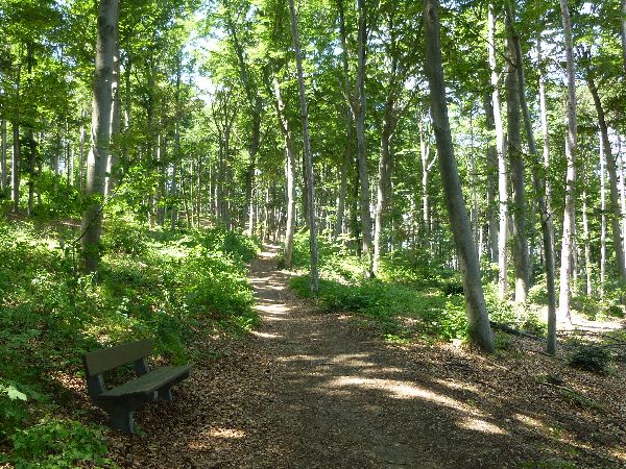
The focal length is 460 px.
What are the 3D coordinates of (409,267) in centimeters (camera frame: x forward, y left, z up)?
(2231, -458, -157)

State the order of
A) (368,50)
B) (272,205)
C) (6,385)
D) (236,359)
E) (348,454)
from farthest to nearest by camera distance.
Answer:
(272,205), (368,50), (236,359), (348,454), (6,385)

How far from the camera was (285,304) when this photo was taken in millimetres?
14287

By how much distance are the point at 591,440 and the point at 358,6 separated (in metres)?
15.7

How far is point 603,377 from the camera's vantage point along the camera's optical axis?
378 inches

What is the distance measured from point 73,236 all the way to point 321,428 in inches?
199

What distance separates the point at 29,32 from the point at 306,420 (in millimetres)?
11484

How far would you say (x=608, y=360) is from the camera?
33.2 feet

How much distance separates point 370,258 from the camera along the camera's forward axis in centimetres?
1834

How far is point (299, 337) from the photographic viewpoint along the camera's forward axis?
1018 cm

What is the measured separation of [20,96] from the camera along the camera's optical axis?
31.3 feet

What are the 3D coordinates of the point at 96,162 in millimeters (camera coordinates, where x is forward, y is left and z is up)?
(8170, 3929, 1315)

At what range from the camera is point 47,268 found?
354 inches

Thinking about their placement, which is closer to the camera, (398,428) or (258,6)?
(398,428)

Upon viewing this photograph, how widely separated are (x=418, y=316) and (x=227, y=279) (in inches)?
198

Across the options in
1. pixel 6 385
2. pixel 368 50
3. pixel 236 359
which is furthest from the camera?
pixel 368 50

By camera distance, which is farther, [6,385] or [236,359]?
[236,359]

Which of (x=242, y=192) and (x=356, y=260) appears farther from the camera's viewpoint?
(x=242, y=192)

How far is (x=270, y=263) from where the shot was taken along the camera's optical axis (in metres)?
25.6

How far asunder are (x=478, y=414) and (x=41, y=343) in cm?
559

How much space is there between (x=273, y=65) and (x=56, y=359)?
1808cm

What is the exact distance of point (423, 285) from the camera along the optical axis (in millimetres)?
20505

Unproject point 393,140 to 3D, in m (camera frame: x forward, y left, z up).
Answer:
(26.94, -4.64, 5.46)
